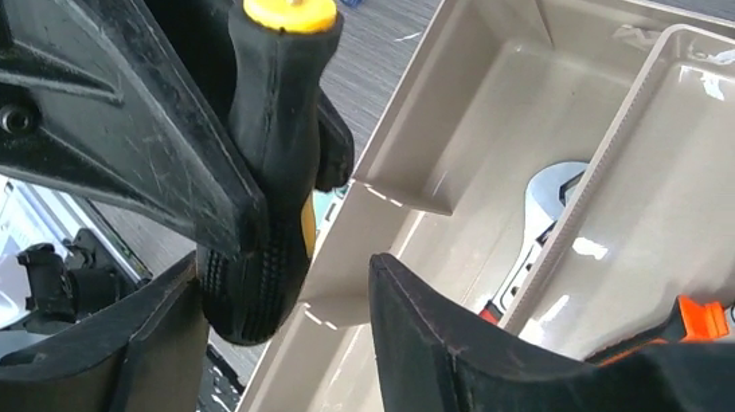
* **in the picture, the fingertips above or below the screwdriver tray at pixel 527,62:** below
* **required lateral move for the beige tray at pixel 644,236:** right
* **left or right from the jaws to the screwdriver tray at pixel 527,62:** right
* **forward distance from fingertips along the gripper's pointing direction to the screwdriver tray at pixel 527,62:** 26 cm
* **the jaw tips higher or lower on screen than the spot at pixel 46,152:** lower
